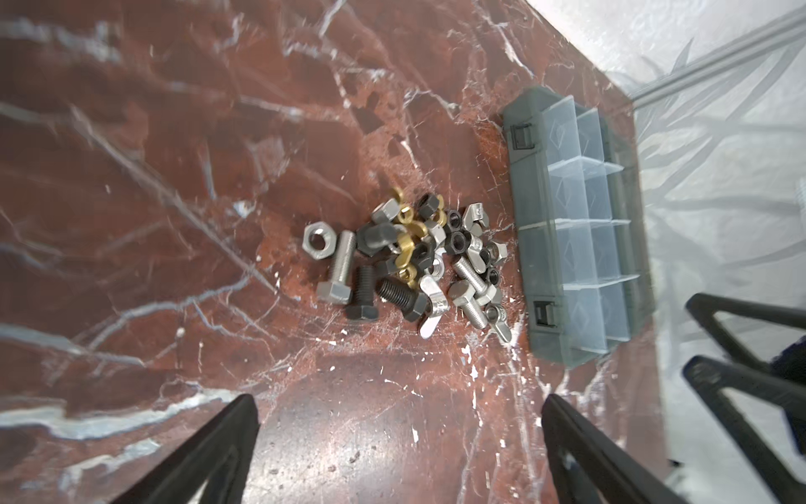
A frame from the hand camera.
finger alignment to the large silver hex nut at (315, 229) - 62 millimetres to the left / 8 millimetres up
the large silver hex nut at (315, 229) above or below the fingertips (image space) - above
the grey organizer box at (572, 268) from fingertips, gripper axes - 216 millimetres to the right / 90 millimetres down / 244 millimetres forward
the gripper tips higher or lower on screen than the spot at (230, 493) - higher
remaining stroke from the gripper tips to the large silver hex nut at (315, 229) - 127 millimetres
